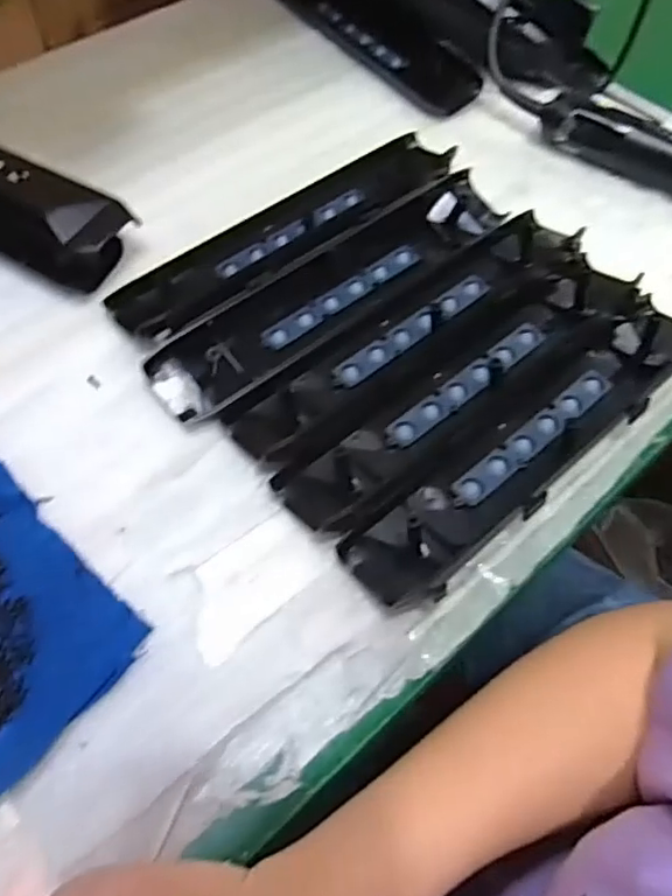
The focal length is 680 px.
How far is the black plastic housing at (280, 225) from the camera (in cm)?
46.5
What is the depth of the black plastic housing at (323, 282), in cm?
44.2
